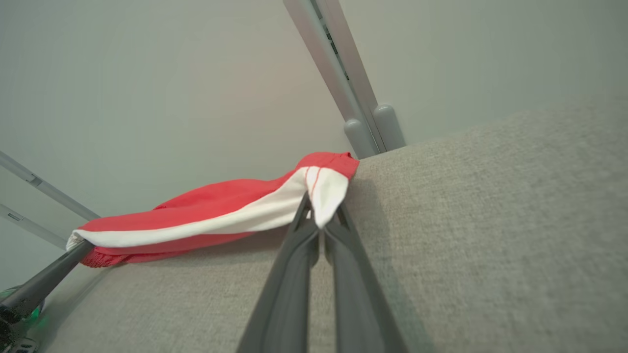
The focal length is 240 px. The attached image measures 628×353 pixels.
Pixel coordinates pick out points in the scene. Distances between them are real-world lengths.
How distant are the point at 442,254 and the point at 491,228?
0.025 metres

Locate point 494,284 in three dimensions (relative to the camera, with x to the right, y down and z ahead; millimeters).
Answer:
(68, 41, 89)

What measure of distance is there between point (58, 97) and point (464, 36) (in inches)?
32.66

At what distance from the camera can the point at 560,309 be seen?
0.245 feet

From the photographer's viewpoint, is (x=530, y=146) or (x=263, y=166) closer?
(x=530, y=146)

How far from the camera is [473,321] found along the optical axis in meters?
0.084

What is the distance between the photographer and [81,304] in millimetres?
230

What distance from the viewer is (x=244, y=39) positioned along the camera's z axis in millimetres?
401

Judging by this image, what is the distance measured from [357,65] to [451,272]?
0.396 meters

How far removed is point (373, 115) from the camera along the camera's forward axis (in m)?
0.482

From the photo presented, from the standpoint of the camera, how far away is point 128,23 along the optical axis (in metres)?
0.395

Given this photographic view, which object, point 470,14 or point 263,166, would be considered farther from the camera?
point 263,166

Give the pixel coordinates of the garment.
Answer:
[210,201]

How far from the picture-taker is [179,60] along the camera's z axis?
1.428 feet

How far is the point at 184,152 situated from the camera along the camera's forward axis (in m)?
0.598

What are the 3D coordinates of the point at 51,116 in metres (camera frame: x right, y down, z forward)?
(-0.642, -0.145, 0.557)

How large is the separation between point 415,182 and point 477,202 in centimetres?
3.8
